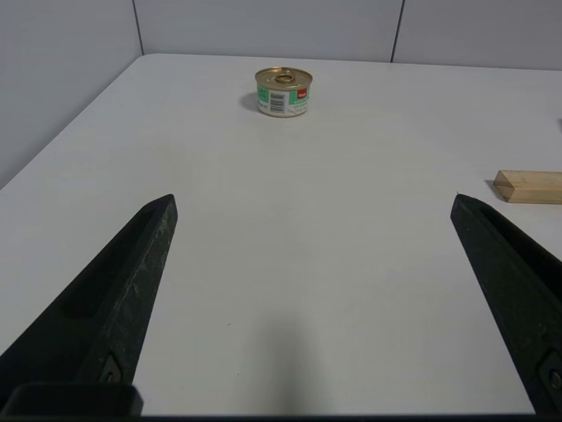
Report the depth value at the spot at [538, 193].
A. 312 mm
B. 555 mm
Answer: A
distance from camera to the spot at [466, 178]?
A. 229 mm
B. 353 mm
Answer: B
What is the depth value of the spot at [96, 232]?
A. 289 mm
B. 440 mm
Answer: A
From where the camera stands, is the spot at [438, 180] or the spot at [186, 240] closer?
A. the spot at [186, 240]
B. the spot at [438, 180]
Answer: A
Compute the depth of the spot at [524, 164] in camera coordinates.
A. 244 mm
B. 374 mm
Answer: B
